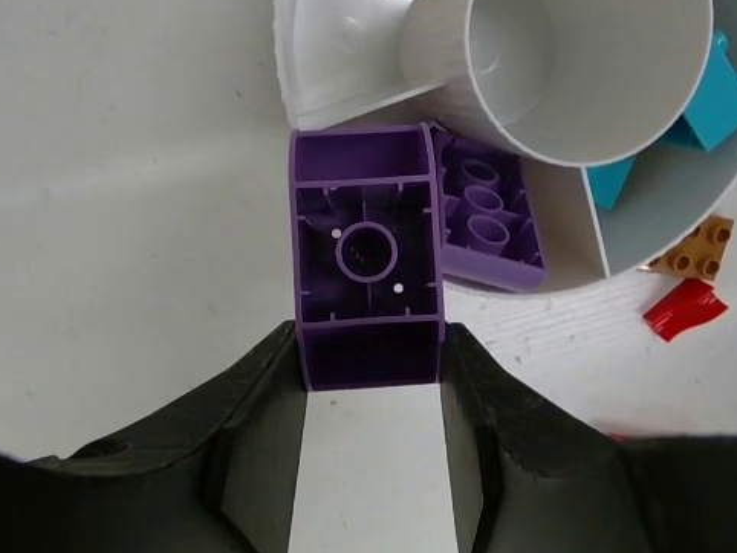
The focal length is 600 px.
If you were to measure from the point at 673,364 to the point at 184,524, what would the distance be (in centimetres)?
30.3

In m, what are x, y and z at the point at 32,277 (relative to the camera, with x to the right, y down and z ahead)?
(-0.142, 0.000, 0.258)

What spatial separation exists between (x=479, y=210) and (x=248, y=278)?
138mm

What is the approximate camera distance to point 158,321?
0.27 meters

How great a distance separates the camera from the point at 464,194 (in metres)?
0.16

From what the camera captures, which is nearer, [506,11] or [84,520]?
[84,520]

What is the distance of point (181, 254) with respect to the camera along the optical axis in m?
0.26

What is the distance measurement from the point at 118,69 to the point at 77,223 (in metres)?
0.07

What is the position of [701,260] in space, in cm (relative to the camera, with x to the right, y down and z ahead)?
(16.0, -0.8, 27.9)

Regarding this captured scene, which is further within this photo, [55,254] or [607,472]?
[55,254]

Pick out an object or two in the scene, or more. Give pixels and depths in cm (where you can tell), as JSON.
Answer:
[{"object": "central round well", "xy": [590, 32]}, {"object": "purple plastic brick", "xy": [366, 254], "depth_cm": 14.4}, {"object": "small white round plastic dish", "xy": [346, 32], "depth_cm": 23.0}]

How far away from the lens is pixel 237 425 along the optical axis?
3.38 inches

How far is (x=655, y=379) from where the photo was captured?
1.013 ft

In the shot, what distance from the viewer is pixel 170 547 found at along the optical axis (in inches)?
2.45

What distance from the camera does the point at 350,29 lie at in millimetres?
230

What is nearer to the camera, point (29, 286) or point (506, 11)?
point (506, 11)

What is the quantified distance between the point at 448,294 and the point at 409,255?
141mm

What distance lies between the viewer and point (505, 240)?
0.528 feet
